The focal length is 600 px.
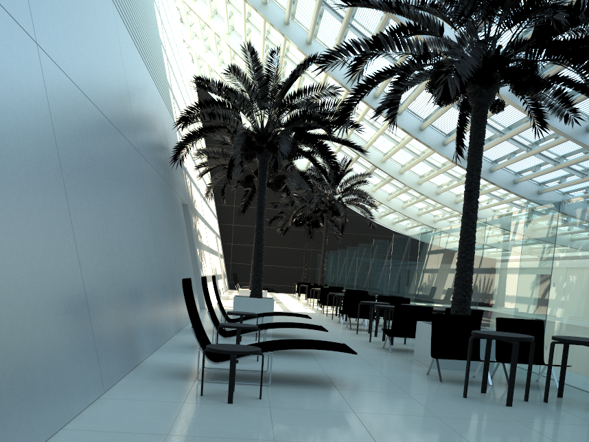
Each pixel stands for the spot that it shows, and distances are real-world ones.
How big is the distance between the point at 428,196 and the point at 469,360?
71.1ft

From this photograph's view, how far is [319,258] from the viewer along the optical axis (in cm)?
3752

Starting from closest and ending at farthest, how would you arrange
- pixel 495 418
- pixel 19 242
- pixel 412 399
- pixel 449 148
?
pixel 19 242 → pixel 495 418 → pixel 412 399 → pixel 449 148

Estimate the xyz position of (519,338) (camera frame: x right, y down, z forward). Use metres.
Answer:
(2.47, 1.28, 6.52)

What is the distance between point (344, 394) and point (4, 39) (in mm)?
4537

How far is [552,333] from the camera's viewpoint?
894 centimetres

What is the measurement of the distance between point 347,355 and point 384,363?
0.92m

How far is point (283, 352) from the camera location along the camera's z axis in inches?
380

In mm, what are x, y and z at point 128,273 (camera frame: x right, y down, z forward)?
(-2194, 686, 7874)

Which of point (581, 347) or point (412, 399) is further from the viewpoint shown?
point (581, 347)

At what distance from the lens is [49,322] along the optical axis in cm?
454

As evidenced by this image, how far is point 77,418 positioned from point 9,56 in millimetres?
2908

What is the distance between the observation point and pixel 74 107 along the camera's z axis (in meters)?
6.80

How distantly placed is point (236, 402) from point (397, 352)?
5.65m

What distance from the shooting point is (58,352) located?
15.0 ft

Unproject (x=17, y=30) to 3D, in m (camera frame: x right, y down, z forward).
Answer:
(-2.31, -1.55, 5.36)

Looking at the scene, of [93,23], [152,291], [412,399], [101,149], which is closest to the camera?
[412,399]

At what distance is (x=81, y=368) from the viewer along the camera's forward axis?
16.6ft

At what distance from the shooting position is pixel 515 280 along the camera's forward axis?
10470mm

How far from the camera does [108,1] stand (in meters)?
10.6

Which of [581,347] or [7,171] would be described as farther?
[581,347]

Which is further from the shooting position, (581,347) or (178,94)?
(178,94)

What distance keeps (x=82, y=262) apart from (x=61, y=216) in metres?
0.57
